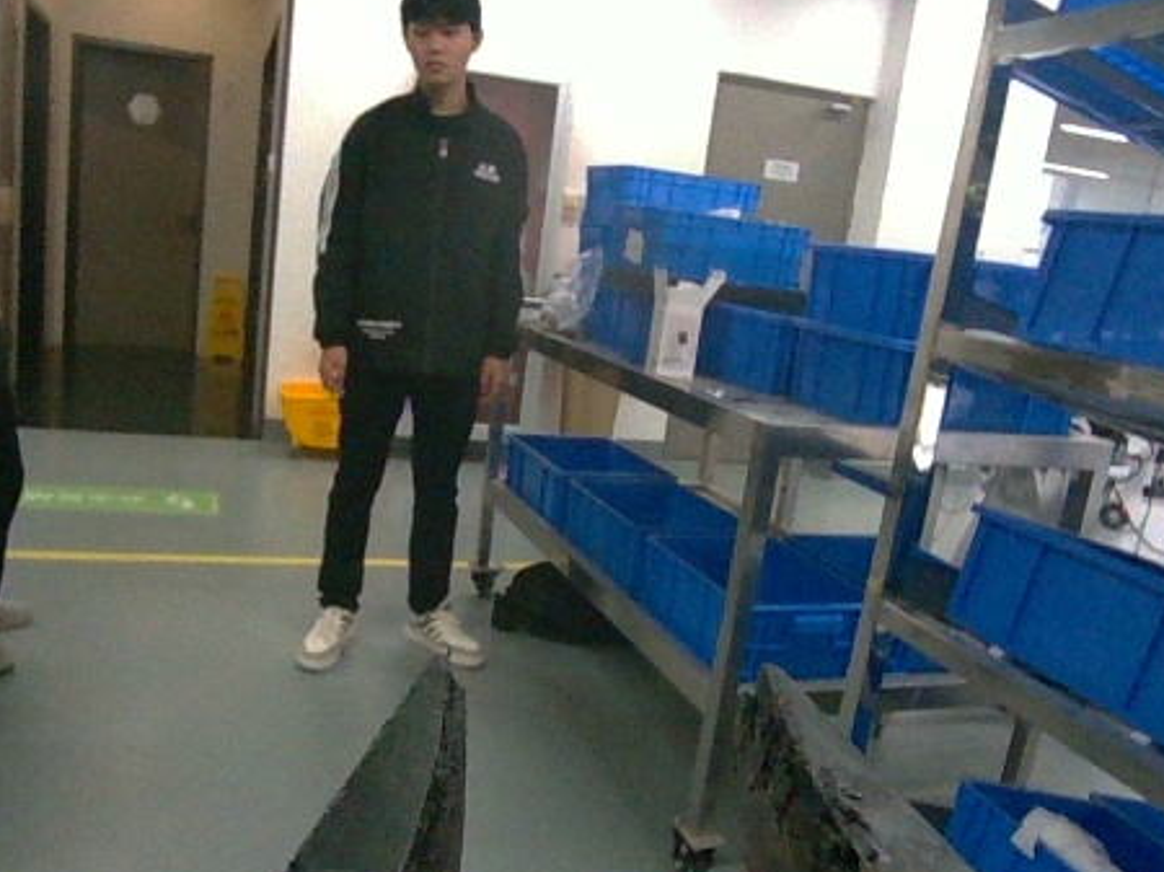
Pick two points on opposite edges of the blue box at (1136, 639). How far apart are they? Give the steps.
Physical span ≈ 18.4 cm
Edge pixels: (1111, 712), (1161, 568)
Span in pixels = sqrt((1161 - 1111)^2 + (712 - 568)^2) = 152 px
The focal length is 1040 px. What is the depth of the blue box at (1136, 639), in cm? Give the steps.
Depth = focal length * physical span / span in pixels = 1040 * 18.4 / 152 = 125.9 cm
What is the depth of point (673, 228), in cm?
238.7
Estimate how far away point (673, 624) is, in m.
2.175
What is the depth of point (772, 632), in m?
1.920
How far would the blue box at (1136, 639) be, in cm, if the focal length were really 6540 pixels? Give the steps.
Depth = focal length * physical span / span in pixels = 6540 * 18.4 / 152 = 791.7 cm
